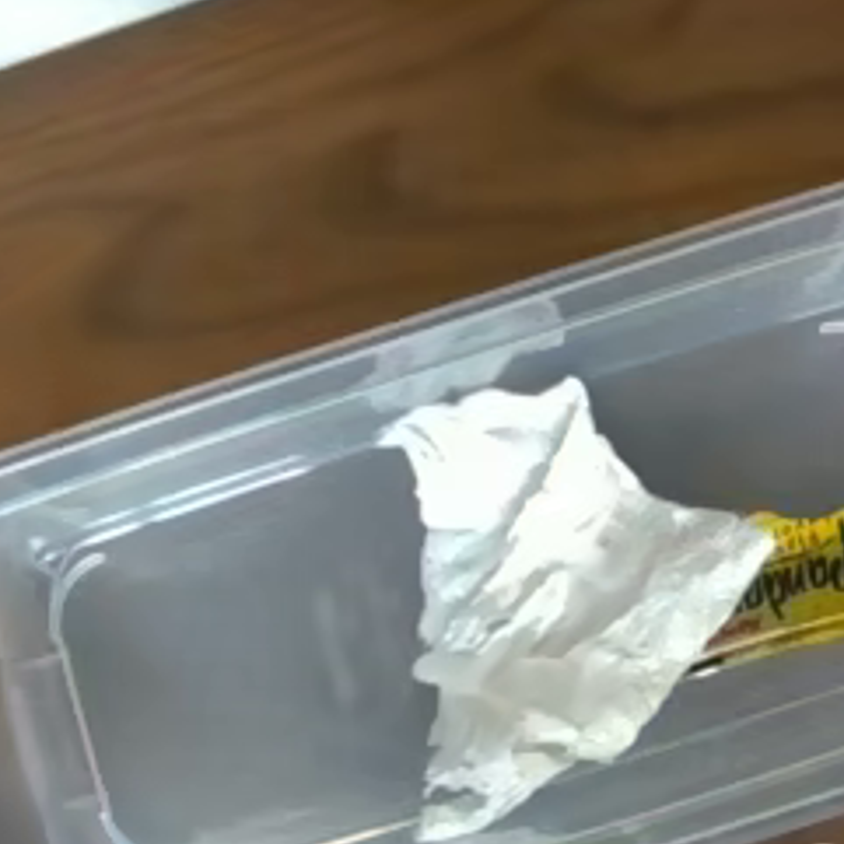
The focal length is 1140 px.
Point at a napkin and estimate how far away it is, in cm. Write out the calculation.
Location: (558, 590)
Edge pixels: (564, 380), (604, 760)
Apparent span = √((604 − 564)² + (760 − 380)²) = 382 px
Actual span ≈ 10.7 cm
Distance = focal length × actual span / apparent span = 1140 × 10.7 / 382 = 31.9 cm
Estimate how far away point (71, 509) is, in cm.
33.4
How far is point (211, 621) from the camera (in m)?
0.360
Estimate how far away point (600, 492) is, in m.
0.327
